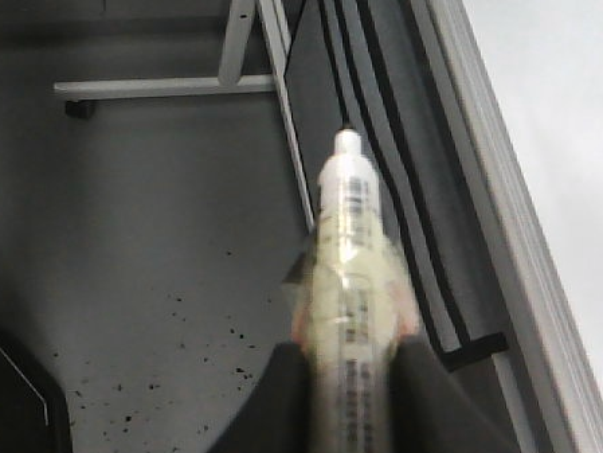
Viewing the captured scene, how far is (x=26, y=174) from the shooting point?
113.4cm

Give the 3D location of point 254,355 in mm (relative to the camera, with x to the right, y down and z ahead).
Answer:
(-77, 213, 1101)

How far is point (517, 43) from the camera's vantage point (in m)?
0.333

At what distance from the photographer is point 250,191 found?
47.30 inches

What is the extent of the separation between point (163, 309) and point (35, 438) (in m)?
0.272

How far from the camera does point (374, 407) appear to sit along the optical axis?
10.0 centimetres

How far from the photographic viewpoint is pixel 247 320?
3.675 ft

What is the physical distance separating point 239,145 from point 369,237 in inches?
43.78

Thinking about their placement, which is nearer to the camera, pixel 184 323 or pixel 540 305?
pixel 540 305

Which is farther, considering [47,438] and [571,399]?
[47,438]

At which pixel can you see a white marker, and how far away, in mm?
(349,253), 127 mm

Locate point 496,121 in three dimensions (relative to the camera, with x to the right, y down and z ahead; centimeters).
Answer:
(10.2, -5.5, 33.8)

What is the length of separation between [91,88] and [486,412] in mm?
900

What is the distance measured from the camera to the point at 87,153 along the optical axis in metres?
1.168

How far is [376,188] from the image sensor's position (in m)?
0.150

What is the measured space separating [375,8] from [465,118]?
19.7 cm

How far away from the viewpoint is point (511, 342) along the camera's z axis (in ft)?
1.333

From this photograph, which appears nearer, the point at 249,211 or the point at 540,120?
the point at 540,120
